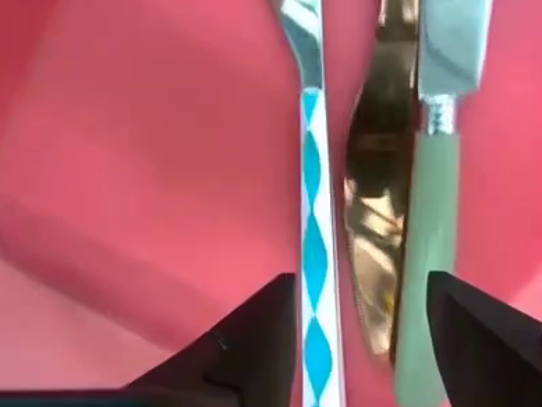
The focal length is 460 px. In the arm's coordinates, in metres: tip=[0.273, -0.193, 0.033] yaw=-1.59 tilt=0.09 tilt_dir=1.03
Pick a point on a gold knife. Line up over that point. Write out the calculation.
Gold knife: pixel (374, 236)
Spot straight below the gripper: (370, 245)
Offset right in the image ≈ 0.001 m
Offset up in the image ≈ 0.003 m
Image right, in the arm's axes = (cos(yaw), sin(yaw)) = (cos(-1.59), sin(-1.59)) = (-0.019, -1.000)
Image up, in the arm's axes = (-sin(yaw), cos(yaw)) = (1.000, -0.019)
Move = offset right · image right + offset up · image up = 0.001 · (-0.019, -1.000) + 0.003 · (1.000, -0.019) = (0.003, -0.001) m
Target = tip + move = (0.273, -0.193) + (0.003, -0.001) = (0.276, -0.194) m
Distance to move = √(0.003² + (-0.001)²) = 0.003 m
Lined up before the move (within 0.02 m)? 0.003 < 0.02, so yes
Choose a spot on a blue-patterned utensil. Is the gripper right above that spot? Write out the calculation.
Blue-patterned utensil: pixel (315, 250)
Spot straight below the gripper: (370, 245)
Offset right in the image ≈ -0.017 m
Offset up in the image ≈ -0.001 m
Image right, in the arm's axes = (cos(yaw), sin(yaw)) = (cos(-1.59), sin(-1.59)) = (-0.019, -1.000)
Image up, in the arm's axes = (-sin(yaw), cos(yaw)) = (1.000, -0.019)
Move = offset right · image right + offset up · image up = -0.017 · (-0.019, -1.000) + (-0.001) · (1.000, -0.019) = (-0.001, 0.017) m
Target = tip + move = (0.273, -0.193) + (-0.001, 0.017) = (0.272, -0.176) m
Distance to move = √((-0.001)² + 0.017²) = 0.017 m
Lined up (within 0.02 m)? 0.017 < 0.02, so yes
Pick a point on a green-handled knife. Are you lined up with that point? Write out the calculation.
Green-handled knife: pixel (425, 236)
Spot straight below the gripper: (370, 245)
Offset right in the image ≈ 0.016 m
Offset up in the image ≈ 0.005 m
Image right, in the arm's axes = (cos(yaw), sin(yaw)) = (cos(-1.59), sin(-1.59)) = (-0.019, -1.000)
Image up, in the arm's axes = (-sin(yaw), cos(yaw)) = (1.000, -0.019)
Move = offset right · image right + offset up · image up = 0.016 · (-0.019, -1.000) + 0.005 · (1.000, -0.019) = (0.005, -0.016) m
Target = tip + move = (0.273, -0.193) + (0.005, -0.016) = (0.278, -0.209) m
Distance to move = √(0.005² + (-0.016)²) = 0.017 m
Lined up (within 0.02 m)? 0.017 < 0.02, so yes
